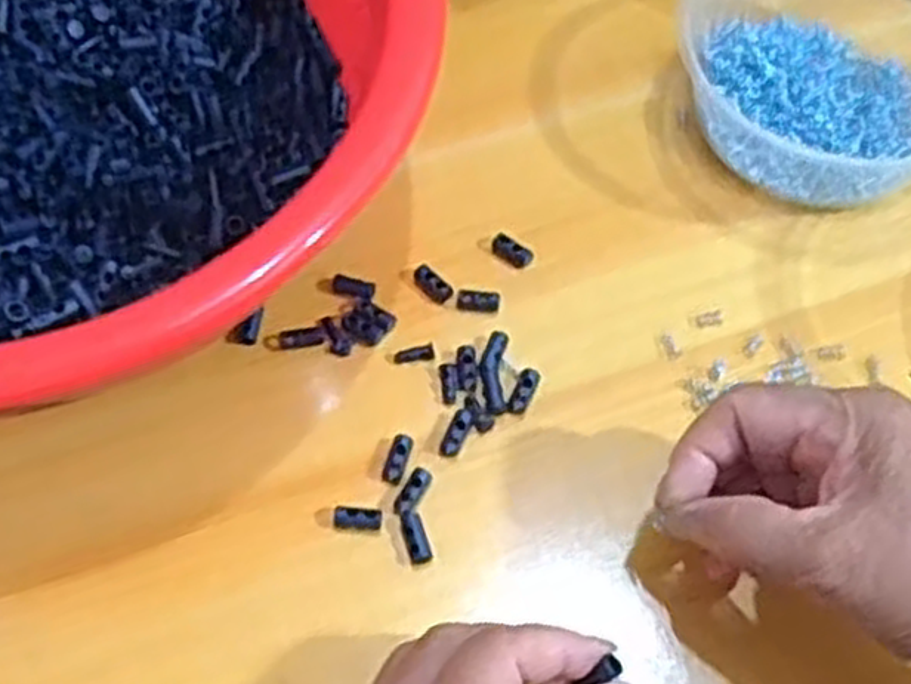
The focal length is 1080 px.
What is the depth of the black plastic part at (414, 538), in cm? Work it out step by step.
Opposite edges: (407, 510), (422, 564)
Real size ≈ 2.1 cm
Apparent size = √((422 - 407)² + (564 - 510)²) = 56 px
Depth = focal length × real size / apparent size = 1080 × 2.1 / 56 = 40.5 cm
